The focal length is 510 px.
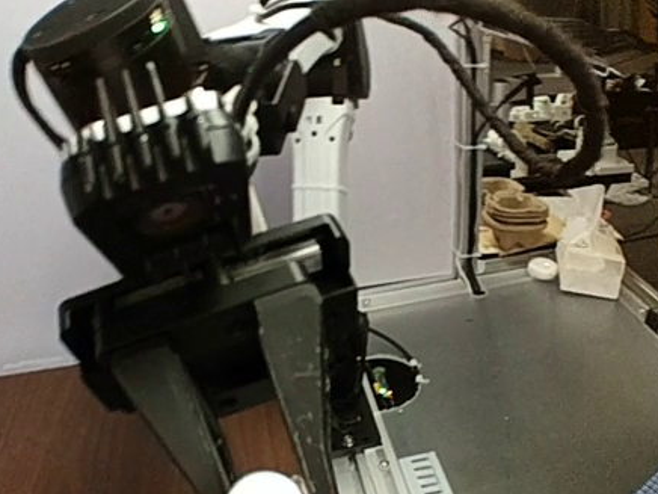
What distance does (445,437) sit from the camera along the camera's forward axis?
506 millimetres

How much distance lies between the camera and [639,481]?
1.337ft

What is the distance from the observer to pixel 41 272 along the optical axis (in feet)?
2.18

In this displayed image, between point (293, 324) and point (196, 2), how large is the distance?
552 millimetres

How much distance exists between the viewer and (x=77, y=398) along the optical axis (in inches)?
23.94

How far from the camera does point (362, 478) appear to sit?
18.39 inches

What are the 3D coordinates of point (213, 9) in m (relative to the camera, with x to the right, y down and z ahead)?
(-0.140, -0.295, 0.573)

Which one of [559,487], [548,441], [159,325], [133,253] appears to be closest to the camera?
[133,253]

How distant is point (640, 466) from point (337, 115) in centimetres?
47.3

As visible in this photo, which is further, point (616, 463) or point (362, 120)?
point (362, 120)

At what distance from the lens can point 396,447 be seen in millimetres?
499

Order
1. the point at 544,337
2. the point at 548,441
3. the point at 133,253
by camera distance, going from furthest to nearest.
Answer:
1. the point at 544,337
2. the point at 548,441
3. the point at 133,253

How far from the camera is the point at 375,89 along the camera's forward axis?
0.66 metres

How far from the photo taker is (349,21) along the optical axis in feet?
0.34

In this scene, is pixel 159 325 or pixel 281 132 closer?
pixel 159 325

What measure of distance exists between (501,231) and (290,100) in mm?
664

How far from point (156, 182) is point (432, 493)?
0.45 metres

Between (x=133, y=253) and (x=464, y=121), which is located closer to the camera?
(x=133, y=253)

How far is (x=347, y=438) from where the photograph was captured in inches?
19.90

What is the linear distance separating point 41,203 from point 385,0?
0.67 m

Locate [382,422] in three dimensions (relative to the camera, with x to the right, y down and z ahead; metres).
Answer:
(0.060, 0.192, 0.534)

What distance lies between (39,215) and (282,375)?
0.63m

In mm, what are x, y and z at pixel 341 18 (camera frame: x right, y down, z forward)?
(3, -48, 101)
